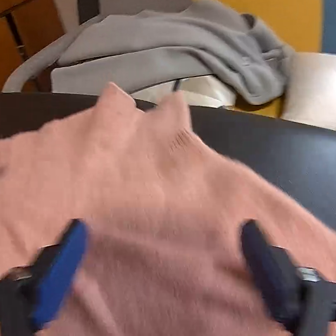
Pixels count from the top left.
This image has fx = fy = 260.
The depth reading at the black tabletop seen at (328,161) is 21 centimeters.
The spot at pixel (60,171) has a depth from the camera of 23 centimeters.
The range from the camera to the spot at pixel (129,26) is 61 centimeters.
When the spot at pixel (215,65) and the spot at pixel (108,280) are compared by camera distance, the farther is the spot at pixel (215,65).
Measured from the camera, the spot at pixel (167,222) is 18 centimeters away.
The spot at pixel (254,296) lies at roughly 13 centimeters from the camera.
